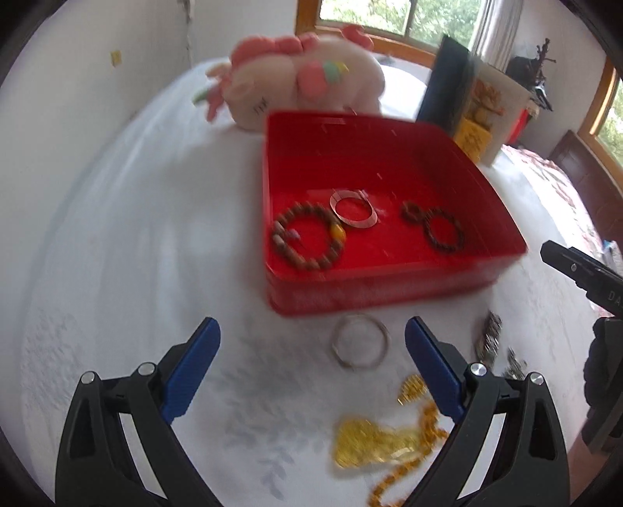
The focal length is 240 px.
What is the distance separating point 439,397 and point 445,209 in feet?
0.887

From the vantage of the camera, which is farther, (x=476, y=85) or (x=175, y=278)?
(x=476, y=85)

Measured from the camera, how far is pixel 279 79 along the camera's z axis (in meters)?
0.256

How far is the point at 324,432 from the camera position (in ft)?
0.459

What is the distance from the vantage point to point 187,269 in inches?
7.97

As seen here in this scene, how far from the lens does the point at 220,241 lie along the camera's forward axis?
0.728ft

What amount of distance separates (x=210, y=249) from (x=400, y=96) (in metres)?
0.645

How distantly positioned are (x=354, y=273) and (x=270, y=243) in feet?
0.341

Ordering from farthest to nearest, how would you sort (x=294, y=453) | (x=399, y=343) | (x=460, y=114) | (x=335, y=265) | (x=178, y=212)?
(x=460, y=114)
(x=178, y=212)
(x=335, y=265)
(x=399, y=343)
(x=294, y=453)

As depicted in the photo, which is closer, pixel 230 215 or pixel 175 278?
pixel 175 278

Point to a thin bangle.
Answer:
[353,208]

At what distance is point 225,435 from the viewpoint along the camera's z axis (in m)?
0.131

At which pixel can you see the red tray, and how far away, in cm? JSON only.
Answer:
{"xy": [374, 291], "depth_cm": 16.2}

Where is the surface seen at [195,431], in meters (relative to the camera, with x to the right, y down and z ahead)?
(-0.089, 0.133, 0.128)

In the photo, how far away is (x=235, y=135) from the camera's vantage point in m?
0.330

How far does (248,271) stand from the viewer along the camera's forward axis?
0.681 feet

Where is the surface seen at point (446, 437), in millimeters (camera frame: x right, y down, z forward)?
(111, 150, 132)

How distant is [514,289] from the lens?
0.712 ft

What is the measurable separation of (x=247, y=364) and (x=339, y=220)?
162 millimetres

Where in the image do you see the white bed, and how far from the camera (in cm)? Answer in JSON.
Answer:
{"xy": [129, 242], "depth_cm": 21.3}
